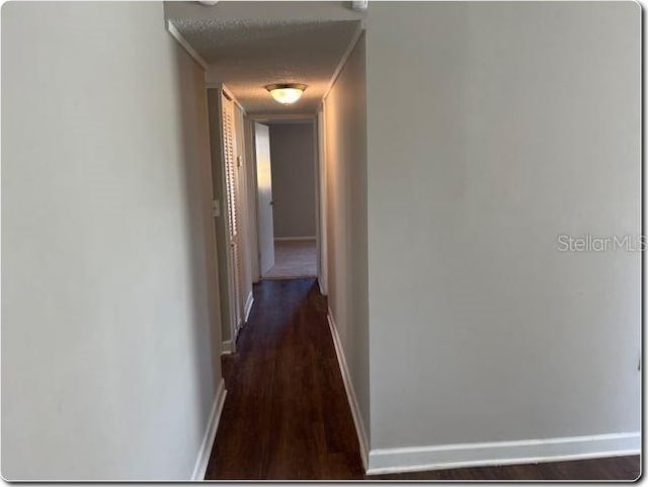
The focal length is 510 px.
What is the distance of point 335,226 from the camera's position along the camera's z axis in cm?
361

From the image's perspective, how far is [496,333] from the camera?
222cm

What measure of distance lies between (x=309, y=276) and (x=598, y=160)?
4.16 meters

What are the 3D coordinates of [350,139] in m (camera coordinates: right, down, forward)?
(0.13, -0.52, 2.54)

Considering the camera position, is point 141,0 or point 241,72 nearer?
point 141,0

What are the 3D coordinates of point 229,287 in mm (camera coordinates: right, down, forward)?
(-664, 305, 3570)

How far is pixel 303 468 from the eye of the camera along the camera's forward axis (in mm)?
2312

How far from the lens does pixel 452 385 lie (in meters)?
2.25

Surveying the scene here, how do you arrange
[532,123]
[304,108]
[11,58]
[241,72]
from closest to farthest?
[11,58] < [532,123] < [241,72] < [304,108]

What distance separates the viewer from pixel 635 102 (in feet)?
6.79

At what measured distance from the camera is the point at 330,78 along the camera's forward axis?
312 centimetres

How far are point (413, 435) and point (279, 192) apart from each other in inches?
263

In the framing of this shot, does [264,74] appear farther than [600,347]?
Yes

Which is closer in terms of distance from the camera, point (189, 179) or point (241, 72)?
point (189, 179)

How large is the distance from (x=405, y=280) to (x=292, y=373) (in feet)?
4.82

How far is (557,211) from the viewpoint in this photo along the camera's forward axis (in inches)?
84.0

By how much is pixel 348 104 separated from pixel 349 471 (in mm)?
1743

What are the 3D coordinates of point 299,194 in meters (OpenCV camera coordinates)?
(-0.42, -0.83, 8.66)

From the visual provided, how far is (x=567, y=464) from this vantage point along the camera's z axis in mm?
2295

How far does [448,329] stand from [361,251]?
1.65 feet

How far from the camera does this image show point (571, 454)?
2334 millimetres

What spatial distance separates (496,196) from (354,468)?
1348 mm

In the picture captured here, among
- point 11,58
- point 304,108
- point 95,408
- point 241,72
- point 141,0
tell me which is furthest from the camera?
point 304,108
